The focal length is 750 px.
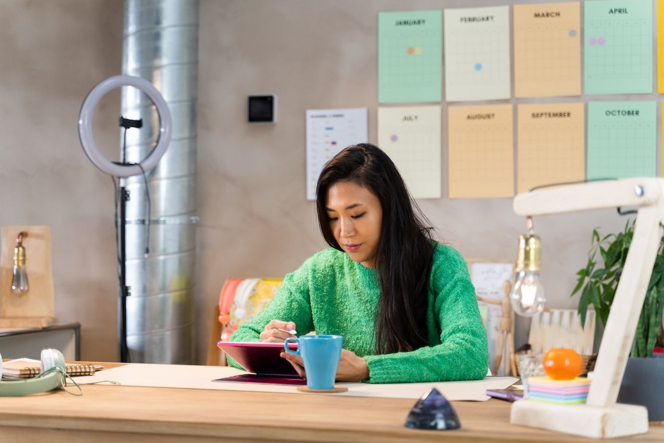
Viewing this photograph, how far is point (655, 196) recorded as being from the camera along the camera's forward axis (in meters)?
0.98

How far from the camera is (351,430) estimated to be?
979mm

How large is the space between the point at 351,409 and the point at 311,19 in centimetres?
240

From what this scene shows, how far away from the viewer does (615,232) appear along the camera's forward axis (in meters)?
2.97

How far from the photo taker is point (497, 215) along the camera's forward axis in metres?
3.05

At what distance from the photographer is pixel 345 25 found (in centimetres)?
320

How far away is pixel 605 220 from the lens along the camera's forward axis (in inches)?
117

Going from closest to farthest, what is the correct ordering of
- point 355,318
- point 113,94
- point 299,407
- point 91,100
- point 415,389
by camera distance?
1. point 299,407
2. point 415,389
3. point 355,318
4. point 91,100
5. point 113,94

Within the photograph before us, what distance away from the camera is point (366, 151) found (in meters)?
1.91

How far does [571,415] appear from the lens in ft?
3.22

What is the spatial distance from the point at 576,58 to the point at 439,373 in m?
1.95

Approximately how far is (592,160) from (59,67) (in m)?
2.33

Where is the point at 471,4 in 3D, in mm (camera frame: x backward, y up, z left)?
(-3115, 904, -581)

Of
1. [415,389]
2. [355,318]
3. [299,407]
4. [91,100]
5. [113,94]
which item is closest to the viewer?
[299,407]

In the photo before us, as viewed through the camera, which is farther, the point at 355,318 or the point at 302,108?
the point at 302,108

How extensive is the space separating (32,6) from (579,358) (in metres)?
3.04

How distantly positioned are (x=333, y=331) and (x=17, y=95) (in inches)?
82.8

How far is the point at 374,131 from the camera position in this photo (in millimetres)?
3174

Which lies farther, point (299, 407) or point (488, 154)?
point (488, 154)

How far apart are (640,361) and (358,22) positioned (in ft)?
7.74

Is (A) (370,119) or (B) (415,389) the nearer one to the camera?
(B) (415,389)

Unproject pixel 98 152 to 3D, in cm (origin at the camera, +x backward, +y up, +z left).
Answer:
(-277, 25, 86)

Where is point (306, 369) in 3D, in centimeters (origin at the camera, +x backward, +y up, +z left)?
(-134, -27, 5)
